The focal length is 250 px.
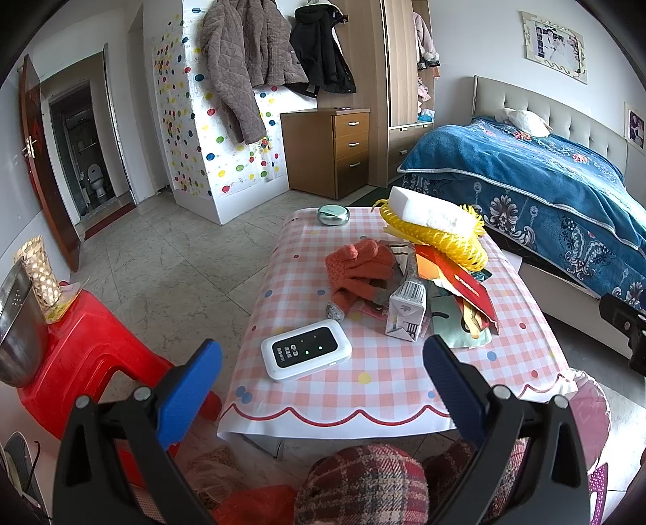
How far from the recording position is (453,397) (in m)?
0.075

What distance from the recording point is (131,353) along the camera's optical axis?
0.359m

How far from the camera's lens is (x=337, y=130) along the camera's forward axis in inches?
50.18

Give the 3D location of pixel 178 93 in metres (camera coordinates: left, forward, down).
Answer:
(0.820, 0.961, -1.029)

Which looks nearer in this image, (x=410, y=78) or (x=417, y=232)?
(x=417, y=232)

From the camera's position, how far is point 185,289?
1020mm

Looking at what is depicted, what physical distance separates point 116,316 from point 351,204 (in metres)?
1.470

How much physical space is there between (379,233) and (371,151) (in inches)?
53.84

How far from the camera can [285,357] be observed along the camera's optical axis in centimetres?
25.6

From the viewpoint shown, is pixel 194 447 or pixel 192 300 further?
pixel 192 300

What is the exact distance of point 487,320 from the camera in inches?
10.01

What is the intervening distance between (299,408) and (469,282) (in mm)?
253

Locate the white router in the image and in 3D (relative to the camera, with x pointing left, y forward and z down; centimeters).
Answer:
[306,349], at (1.7, 26.2, 8.4)

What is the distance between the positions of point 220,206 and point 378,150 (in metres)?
1.113

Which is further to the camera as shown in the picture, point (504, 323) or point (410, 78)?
point (410, 78)

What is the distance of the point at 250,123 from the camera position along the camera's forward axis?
1.100 metres

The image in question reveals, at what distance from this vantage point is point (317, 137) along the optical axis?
4.454ft

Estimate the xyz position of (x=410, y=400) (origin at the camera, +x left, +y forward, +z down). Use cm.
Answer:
(-9.1, 22.2, 13.1)
